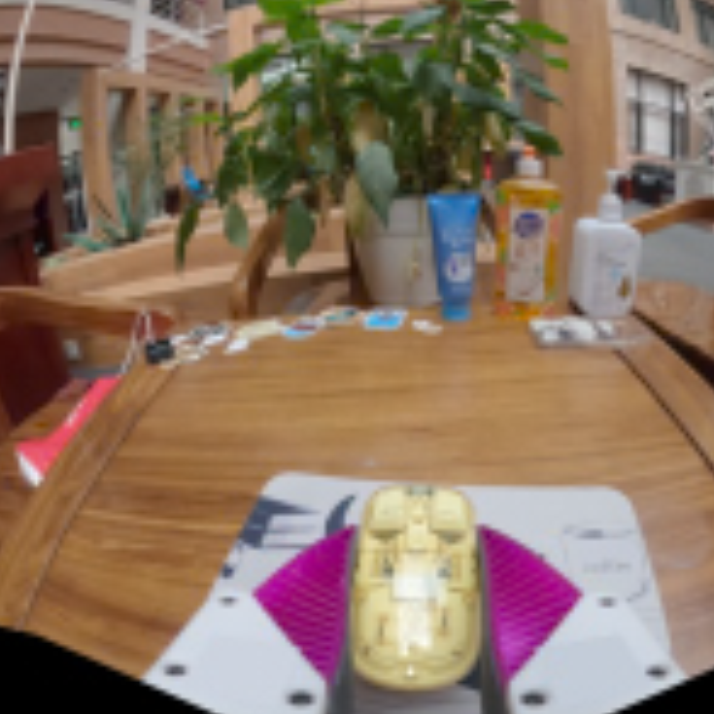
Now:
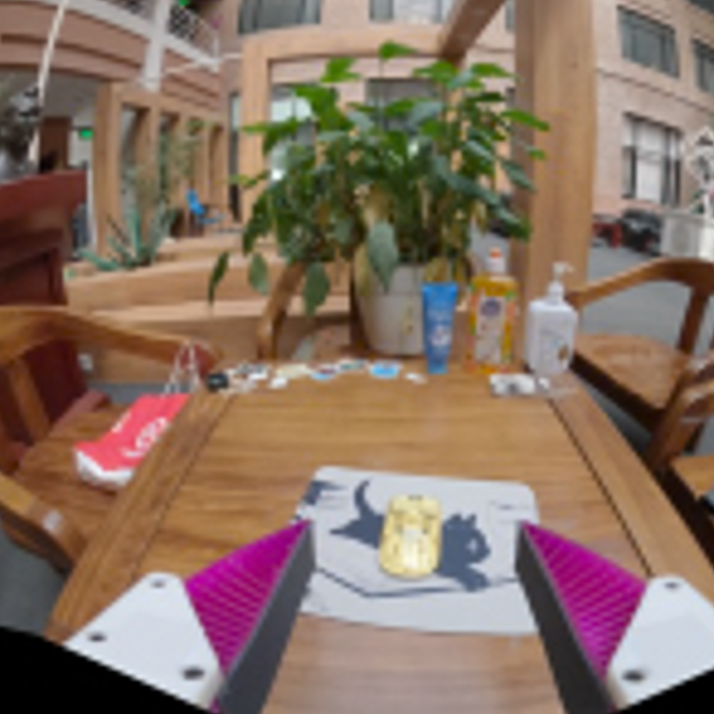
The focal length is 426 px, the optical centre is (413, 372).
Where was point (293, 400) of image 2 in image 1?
[256, 368]
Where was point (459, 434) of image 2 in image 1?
[498, 407]
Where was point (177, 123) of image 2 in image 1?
[167, 102]
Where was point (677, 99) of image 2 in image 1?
[680, 54]
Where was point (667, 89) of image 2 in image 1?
[670, 45]
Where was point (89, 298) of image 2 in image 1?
[75, 282]
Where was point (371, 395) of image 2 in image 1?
[363, 355]
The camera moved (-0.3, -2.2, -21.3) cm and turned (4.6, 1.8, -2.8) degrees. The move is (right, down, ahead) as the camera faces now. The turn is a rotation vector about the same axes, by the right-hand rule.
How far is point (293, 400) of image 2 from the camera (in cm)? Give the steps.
Same point in image 1: (256, 368)
Lens distortion: too large to triangulate
Depth by eye ≈ 65.0 cm
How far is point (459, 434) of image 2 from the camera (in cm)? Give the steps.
Same point in image 1: (498, 407)
Lens distortion: small
With the camera's turn undone = (498, 407) rotated by (-4.6, -1.8, 2.8) degrees = (482, 445)
Disparity in x = 482 − 459 = 23 px
Pixels from centre = 482 − 413 = 69 px
Depth = (focal length × move right − pixels from centre × move ahead) ÷ disparity = (426 × (-0.3) − 69 × (-21.3)) ÷ 23 = (-127.8 − (-1469.7)) ÷ 23 = 1341.9 ÷ 23 = 58.3 cm
